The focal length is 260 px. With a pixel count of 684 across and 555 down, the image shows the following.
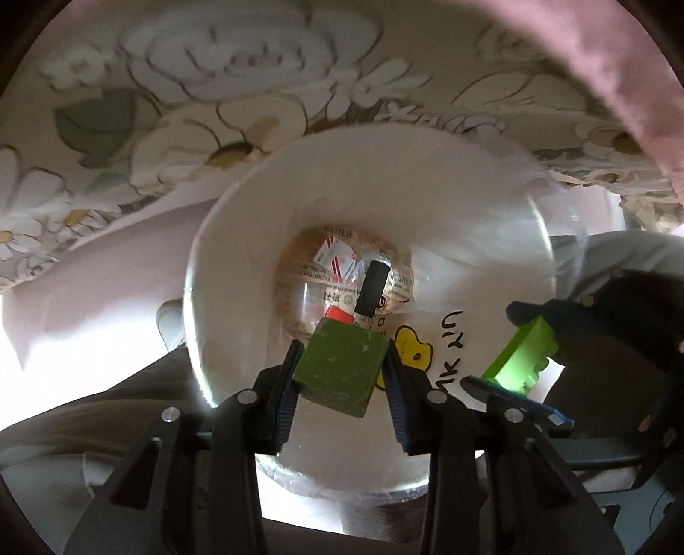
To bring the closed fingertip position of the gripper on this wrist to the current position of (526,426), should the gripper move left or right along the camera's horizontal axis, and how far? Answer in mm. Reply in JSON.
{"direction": "right", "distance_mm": 55}

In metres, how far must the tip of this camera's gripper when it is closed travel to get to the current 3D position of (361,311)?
0.271

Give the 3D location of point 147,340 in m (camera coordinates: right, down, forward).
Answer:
(-0.335, 0.095, 0.343)

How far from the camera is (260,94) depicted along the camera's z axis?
7.5cm

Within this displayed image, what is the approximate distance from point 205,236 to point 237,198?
0.079ft

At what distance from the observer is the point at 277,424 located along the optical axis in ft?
0.228

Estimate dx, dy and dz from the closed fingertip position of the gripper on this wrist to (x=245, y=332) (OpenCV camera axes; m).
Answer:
(-0.071, 0.000, 0.045)

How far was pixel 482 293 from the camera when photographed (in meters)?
0.233

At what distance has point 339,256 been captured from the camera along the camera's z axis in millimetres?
361

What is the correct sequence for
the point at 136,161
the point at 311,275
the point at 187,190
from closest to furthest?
the point at 136,161 < the point at 187,190 < the point at 311,275

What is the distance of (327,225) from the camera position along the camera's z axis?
363mm

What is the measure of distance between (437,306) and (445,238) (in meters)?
0.086

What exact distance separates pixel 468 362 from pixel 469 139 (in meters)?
0.199

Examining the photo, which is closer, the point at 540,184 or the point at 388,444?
the point at 540,184

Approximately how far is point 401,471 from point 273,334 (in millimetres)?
195

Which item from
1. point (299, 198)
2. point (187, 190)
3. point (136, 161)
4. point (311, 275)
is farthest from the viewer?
point (311, 275)

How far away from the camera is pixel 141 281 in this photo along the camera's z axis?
0.339 metres

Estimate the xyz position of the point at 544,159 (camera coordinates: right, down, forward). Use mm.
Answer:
(152, -94, 139)

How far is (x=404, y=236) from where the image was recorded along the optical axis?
1.107ft

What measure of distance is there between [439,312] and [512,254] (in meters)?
0.123

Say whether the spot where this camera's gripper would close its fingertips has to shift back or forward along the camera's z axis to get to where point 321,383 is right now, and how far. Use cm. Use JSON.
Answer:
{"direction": "back", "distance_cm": 4.3}

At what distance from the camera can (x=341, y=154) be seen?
13.7cm

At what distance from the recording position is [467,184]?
0.169 meters

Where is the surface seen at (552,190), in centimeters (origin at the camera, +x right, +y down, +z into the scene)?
(13.7, -6.2, 12.5)

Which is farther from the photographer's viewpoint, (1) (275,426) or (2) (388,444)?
(2) (388,444)

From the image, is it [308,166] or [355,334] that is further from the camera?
[308,166]

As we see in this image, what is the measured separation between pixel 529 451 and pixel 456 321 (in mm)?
223
